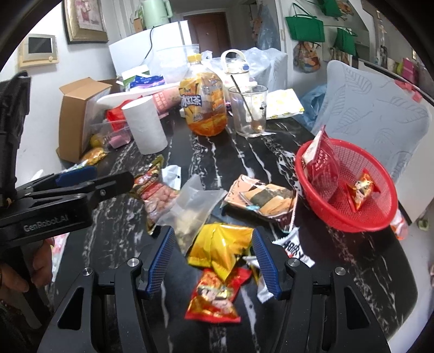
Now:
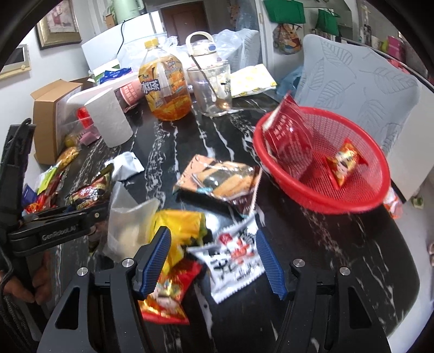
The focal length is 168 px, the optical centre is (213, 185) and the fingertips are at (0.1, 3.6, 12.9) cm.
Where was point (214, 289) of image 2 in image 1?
[261, 292]
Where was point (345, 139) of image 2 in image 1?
[363, 169]
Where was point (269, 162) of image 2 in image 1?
[309, 188]
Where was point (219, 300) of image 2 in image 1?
[264, 301]
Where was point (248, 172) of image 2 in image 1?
[288, 194]
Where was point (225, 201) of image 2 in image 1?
[269, 218]
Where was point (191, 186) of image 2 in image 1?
[240, 203]
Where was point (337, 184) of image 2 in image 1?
[354, 208]
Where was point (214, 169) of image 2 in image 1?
[259, 189]
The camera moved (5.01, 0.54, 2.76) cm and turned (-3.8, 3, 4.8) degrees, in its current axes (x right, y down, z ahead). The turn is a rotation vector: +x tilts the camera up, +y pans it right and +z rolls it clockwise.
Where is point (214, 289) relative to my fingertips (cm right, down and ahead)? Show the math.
Same point in image 1: (261, 292)
Lens distortion: too large to triangulate
Depth by eye ≈ 12.6 cm
Right of the camera ≈ 0.1 cm
Down from the camera ≈ 9.1 cm
Offset = (right, down, depth) - fingertips = (0.1, 9.1, 12.6) - (0.1, 3.6, 12.9) = (0.0, 5.5, -0.3) cm
Would the fingertips close on that exact spot? no
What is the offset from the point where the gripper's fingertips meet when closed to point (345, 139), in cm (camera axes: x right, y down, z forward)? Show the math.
Same point in image 1: (363, 169)
Lens distortion: too large to triangulate
Depth by eye ≈ 17.6 cm
Right of the camera ≈ 18.8 cm
Down from the camera ≈ -6.5 cm
Offset = (right, down, depth) - fingertips = (18.8, -6.5, 17.6) - (0.1, 3.6, 12.9) = (18.7, -10.1, 4.7) cm
Would the fingertips close on that exact spot? no
